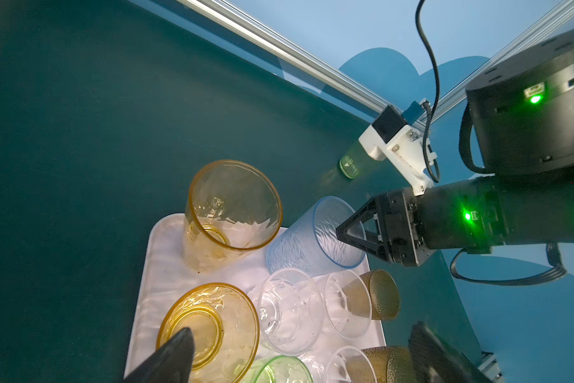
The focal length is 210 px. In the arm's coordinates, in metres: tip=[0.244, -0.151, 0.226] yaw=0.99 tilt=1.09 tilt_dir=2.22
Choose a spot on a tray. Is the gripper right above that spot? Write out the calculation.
Tray: at (168, 278)
Spot straight below the gripper: (198, 341)
Offset right in the image ≈ -0.047 m
Offset up in the image ≈ 0.059 m
Image right, in the arm's axes = (cos(yaw), sin(yaw)) = (cos(0.99), sin(0.99)) = (0.549, 0.836)
Image up, in the arm's axes = (-sin(yaw), cos(yaw)) = (-0.836, 0.549)
Move = offset right × image right + offset up × image up = -0.047 × (0.549, 0.836) + 0.059 × (-0.836, 0.549) = (-0.075, -0.007) m
Goal = tip + move = (0.244, -0.151) + (-0.075, -0.007) = (0.169, -0.158) m
Distance to move = √((-0.075)² + (-0.007)²) = 0.075 m
Lined up (within 0.02 m)? 0.075 ≥ 0.02, so no
